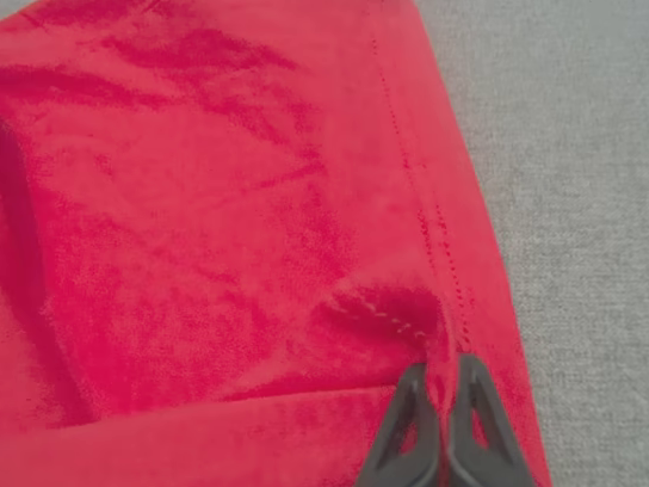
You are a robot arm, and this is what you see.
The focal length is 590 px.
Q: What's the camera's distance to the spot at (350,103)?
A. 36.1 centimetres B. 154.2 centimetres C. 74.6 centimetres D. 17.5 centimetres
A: D
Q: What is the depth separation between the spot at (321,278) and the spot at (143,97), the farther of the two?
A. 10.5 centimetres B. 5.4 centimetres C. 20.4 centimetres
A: B
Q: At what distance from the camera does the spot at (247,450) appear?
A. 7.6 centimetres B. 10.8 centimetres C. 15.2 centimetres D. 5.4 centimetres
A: B
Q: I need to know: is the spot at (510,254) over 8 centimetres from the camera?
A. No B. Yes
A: B
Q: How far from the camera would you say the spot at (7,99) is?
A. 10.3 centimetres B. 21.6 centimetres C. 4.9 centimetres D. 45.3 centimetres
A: B
